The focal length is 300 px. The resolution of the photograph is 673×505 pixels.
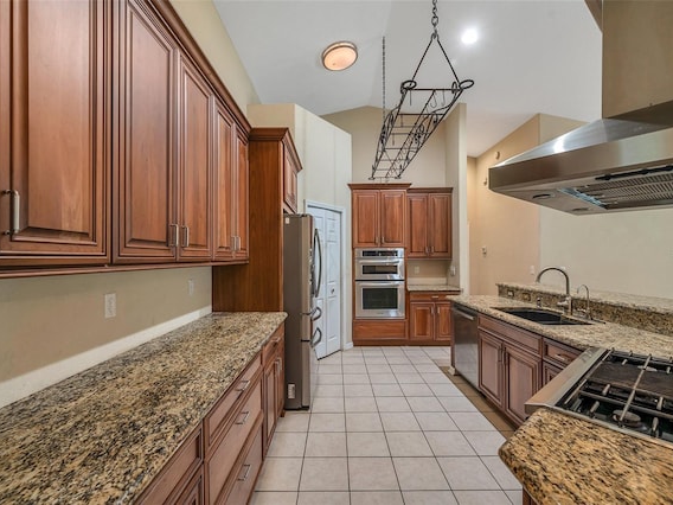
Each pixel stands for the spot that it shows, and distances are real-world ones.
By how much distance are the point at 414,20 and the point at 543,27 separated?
52.0 inches

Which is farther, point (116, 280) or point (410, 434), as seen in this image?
point (410, 434)

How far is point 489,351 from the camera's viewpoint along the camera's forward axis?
2.80 metres

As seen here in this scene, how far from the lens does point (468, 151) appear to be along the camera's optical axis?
6.19 metres

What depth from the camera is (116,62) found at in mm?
1045

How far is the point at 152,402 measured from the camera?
1.03 meters

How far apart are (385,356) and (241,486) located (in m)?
3.15

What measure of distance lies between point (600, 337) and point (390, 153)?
15.2 ft

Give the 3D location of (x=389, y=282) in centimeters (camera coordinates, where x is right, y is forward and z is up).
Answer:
(83, 481, -48)

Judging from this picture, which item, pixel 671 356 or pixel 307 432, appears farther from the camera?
pixel 307 432

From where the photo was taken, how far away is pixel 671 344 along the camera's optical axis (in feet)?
5.71

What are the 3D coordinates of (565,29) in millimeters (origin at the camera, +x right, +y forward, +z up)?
(2316, 3095, 2256)

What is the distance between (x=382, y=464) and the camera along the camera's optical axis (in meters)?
2.07

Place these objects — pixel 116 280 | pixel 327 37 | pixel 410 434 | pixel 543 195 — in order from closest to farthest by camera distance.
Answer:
pixel 116 280 < pixel 543 195 < pixel 410 434 < pixel 327 37

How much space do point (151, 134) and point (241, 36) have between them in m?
2.41

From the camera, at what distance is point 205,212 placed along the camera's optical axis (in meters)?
1.78

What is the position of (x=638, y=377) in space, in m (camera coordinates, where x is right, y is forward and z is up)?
(1.19, 1.21, -0.49)

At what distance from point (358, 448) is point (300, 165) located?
9.67 ft

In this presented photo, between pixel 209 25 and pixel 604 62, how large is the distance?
2.80 meters

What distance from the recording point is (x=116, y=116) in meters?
1.04

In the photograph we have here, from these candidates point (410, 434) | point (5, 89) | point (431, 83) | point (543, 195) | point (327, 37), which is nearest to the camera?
point (5, 89)

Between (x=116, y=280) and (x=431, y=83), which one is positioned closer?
(x=116, y=280)

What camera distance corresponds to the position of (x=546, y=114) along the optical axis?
169 inches
